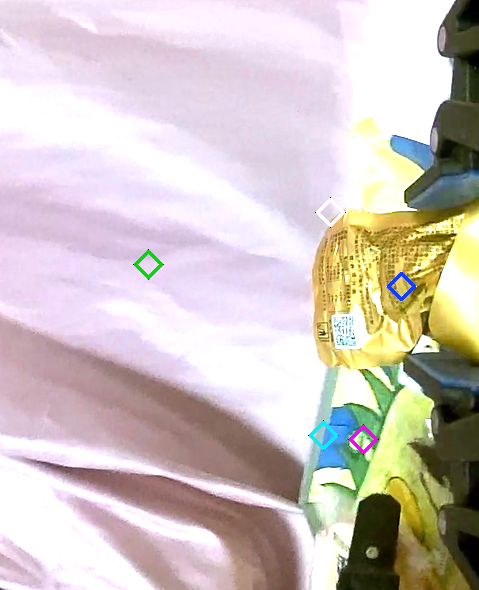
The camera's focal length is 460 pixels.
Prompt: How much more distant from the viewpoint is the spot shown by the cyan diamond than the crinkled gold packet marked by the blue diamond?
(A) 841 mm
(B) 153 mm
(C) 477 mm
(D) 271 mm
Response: (D)

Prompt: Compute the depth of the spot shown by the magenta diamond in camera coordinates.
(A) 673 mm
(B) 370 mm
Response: (B)

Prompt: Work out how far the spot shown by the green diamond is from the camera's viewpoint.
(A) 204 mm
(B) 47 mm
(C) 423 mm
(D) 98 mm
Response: (C)

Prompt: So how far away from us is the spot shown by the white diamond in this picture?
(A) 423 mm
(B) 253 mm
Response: (A)

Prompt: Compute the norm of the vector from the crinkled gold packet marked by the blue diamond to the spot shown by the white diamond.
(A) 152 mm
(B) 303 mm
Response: (B)

